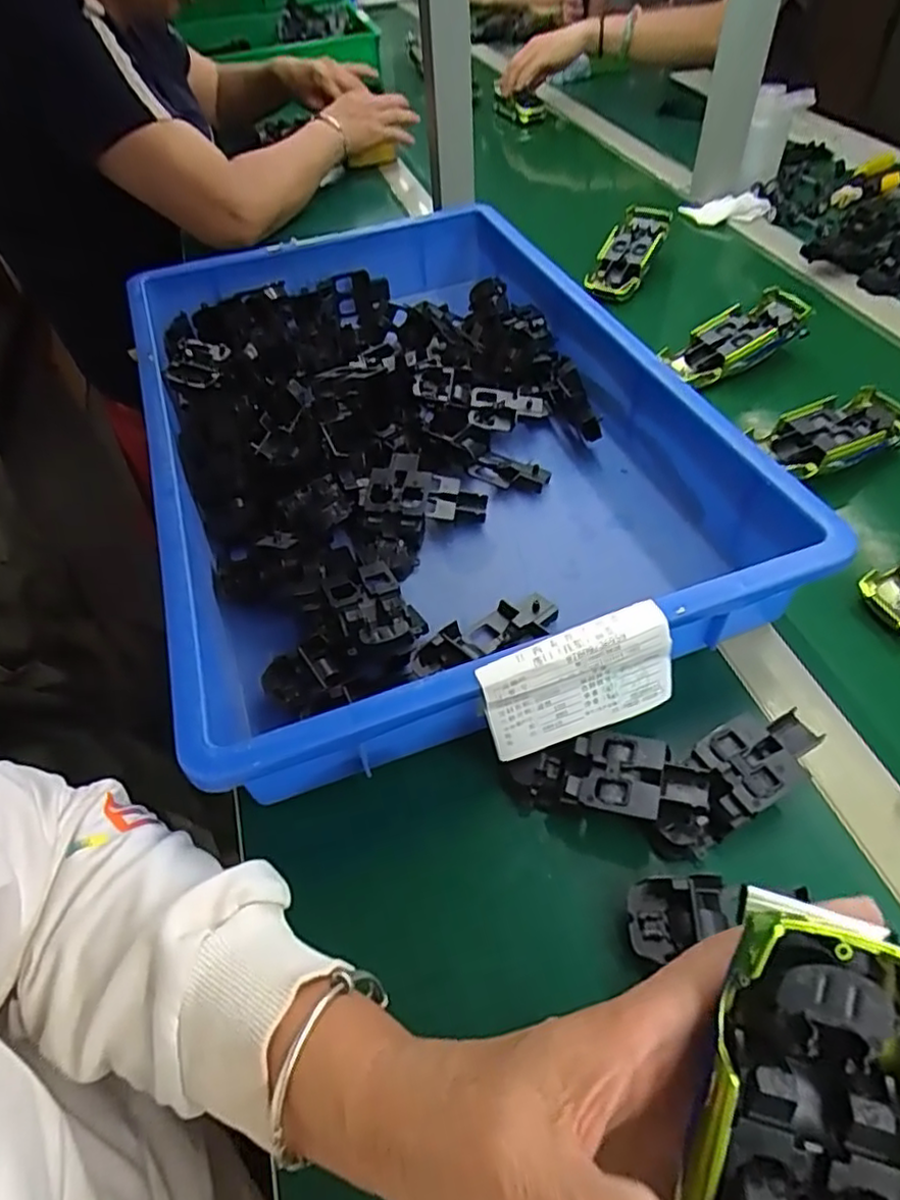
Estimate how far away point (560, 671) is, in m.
0.34
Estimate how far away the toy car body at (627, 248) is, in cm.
73.5
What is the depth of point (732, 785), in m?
0.33
